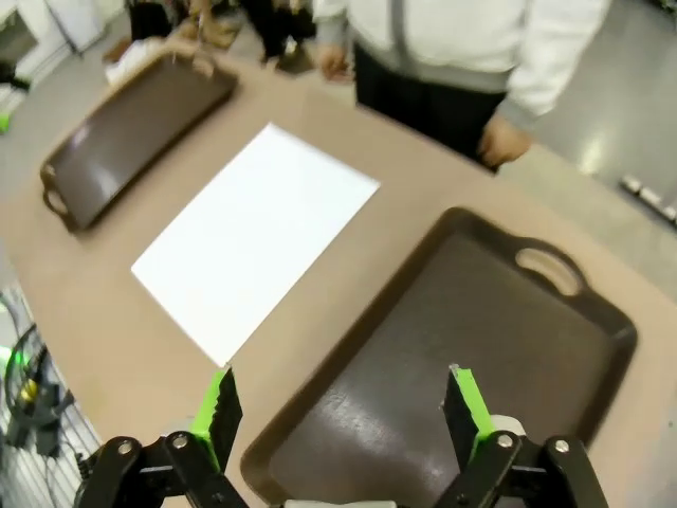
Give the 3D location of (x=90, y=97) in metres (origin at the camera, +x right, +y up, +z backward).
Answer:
(-1.945, 1.295, -2.291)

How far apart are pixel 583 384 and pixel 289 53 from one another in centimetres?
217.7

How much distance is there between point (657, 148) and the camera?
1.511 m

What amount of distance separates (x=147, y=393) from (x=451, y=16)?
0.658 metres

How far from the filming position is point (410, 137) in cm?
52.4

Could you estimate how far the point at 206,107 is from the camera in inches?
22.50

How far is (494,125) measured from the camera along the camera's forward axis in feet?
1.903

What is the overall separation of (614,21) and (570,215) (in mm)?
2238

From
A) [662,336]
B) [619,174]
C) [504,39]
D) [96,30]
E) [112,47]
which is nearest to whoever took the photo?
[662,336]

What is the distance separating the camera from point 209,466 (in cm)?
8.2

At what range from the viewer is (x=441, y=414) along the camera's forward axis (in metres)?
0.362

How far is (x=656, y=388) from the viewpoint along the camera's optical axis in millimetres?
333

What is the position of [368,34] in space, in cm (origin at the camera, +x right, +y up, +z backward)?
(4.7, 40.8, -58.8)

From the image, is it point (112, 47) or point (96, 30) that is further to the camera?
point (96, 30)

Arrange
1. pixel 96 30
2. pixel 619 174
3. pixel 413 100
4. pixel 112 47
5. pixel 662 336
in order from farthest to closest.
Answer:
pixel 96 30 > pixel 112 47 > pixel 619 174 > pixel 413 100 > pixel 662 336

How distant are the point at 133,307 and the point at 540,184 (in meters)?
1.590

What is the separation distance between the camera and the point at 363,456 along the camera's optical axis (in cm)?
35.4

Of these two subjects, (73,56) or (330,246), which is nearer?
(330,246)

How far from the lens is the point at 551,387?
1.160ft

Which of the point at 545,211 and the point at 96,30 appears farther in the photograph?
the point at 96,30

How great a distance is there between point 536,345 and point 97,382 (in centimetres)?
55.0

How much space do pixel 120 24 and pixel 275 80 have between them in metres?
3.771

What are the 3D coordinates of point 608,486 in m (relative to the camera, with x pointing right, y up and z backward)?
(0.296, -0.245, -0.296)
